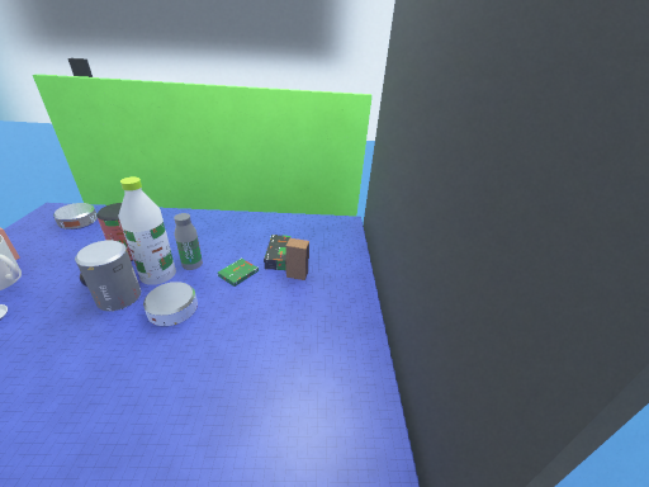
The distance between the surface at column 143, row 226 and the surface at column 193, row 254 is 12 centimetres.
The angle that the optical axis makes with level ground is 34°.
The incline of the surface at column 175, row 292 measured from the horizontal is 0°.
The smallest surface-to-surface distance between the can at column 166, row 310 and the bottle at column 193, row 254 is 7 centimetres.
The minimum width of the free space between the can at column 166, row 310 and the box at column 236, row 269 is 7 centimetres.
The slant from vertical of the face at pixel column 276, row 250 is 90°.
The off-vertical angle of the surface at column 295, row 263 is 0°.
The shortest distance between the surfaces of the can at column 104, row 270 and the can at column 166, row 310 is 3 centimetres.
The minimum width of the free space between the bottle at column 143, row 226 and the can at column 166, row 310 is 5 centimetres.
